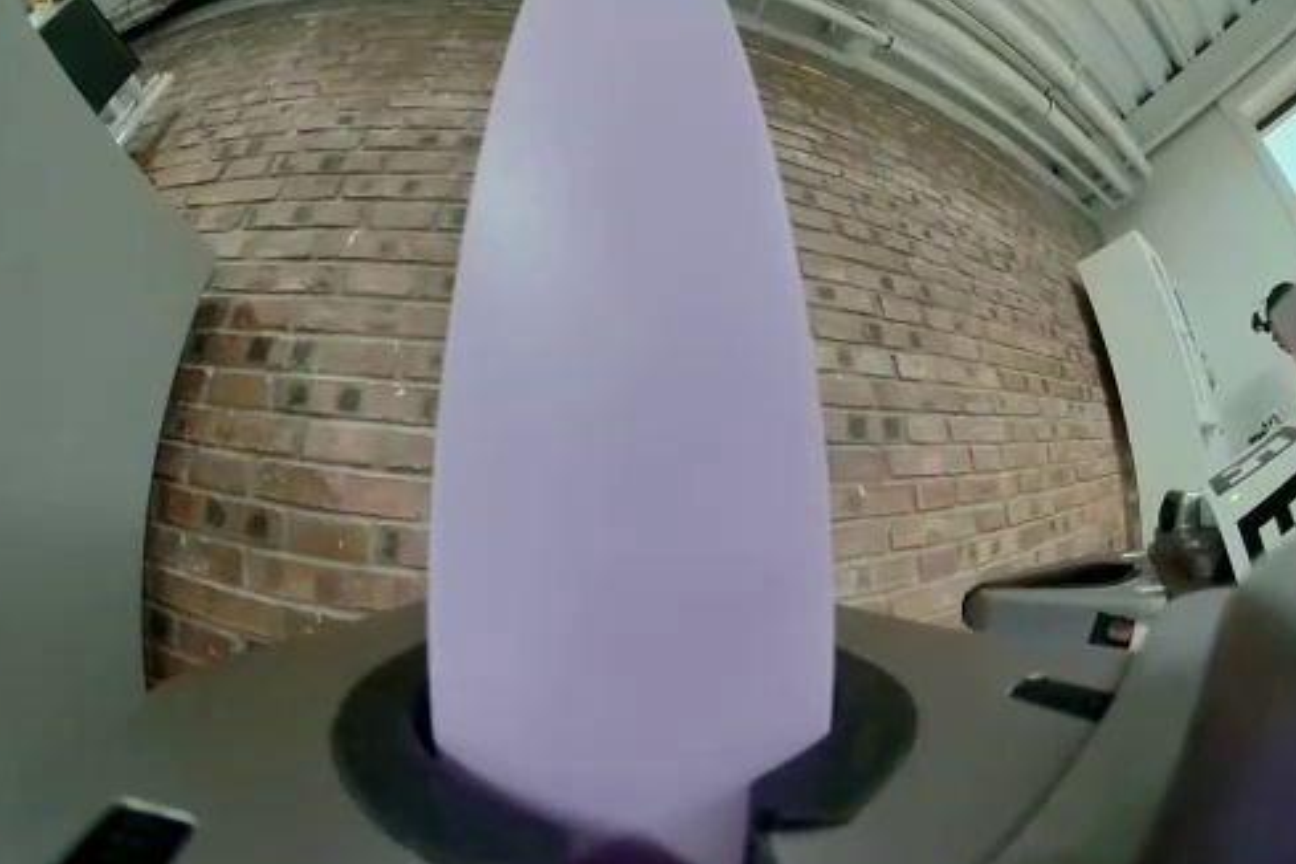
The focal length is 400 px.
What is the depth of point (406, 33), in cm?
71.4
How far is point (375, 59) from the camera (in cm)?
66.6
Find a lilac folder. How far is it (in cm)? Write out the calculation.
Position in the image: (632, 499)
Edges: (441, 430), (820, 430)
Size in pixels = 820 - 441 = 379 px
Physical size ≈ 6.2 cm
Distance from the camera = focal length · physical size / size in pixels = 400 · 6.2 / 379 = 6.5 cm
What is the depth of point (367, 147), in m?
0.586
